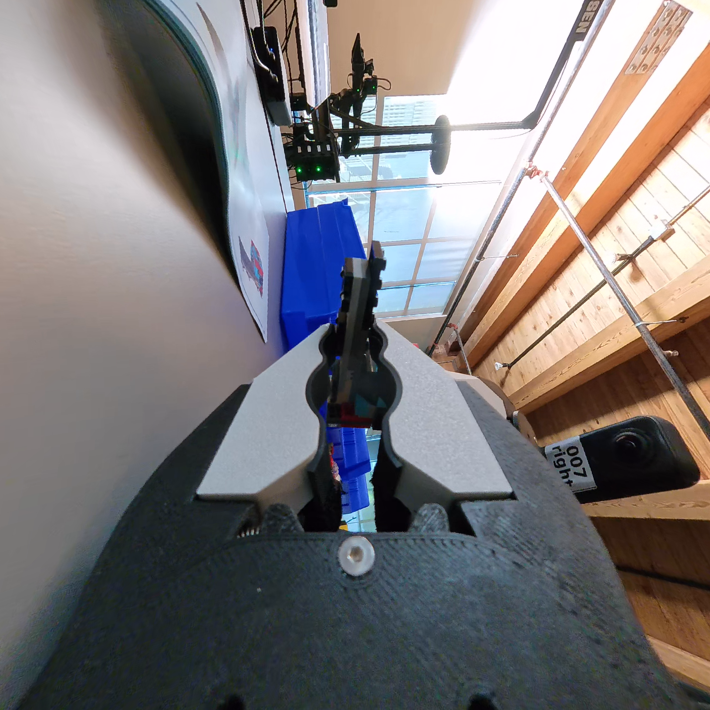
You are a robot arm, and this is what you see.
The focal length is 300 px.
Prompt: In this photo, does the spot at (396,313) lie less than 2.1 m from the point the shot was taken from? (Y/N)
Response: N.

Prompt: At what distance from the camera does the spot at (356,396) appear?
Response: 0.134 m.

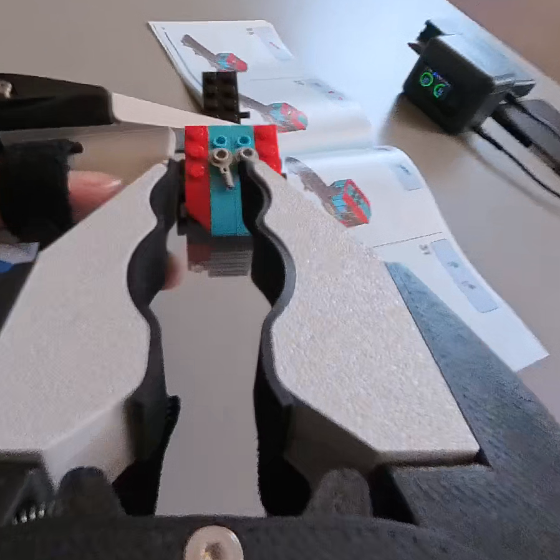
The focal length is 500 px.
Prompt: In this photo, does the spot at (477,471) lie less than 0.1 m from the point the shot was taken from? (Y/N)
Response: Y.

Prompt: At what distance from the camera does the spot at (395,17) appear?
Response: 0.601 m.

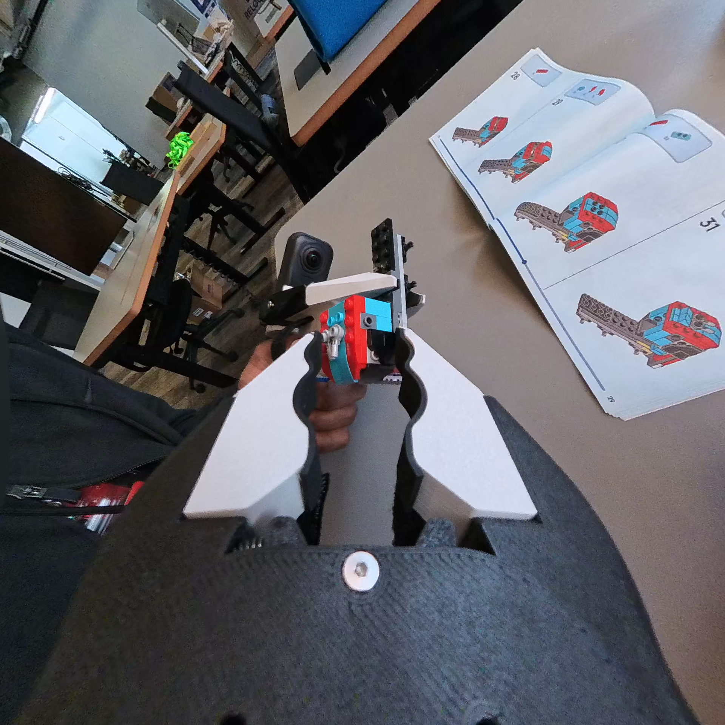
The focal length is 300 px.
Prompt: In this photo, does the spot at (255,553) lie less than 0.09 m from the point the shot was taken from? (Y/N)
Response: Y.

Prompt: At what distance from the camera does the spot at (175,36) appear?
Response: 2.786 m.

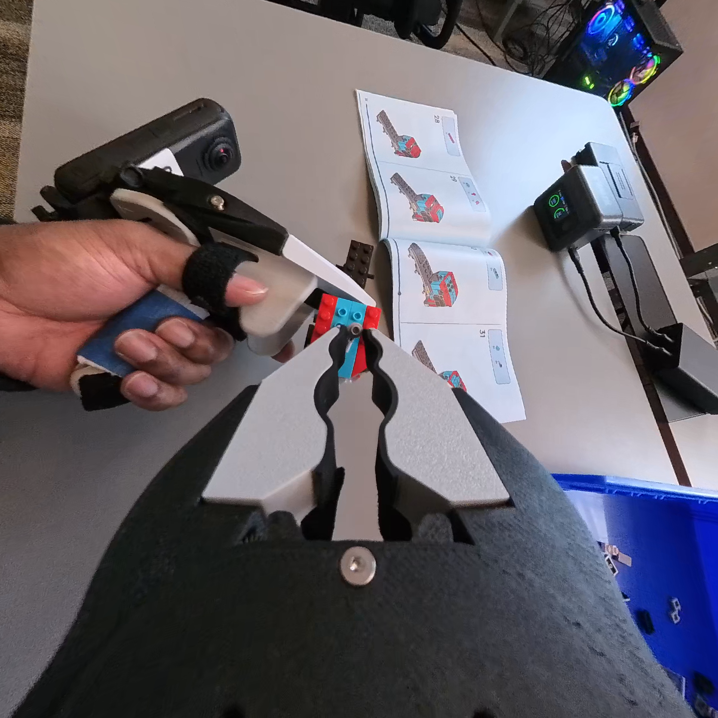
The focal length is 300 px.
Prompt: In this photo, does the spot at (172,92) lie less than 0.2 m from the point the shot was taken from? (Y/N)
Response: N.

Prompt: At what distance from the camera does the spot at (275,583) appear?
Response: 0.048 m.

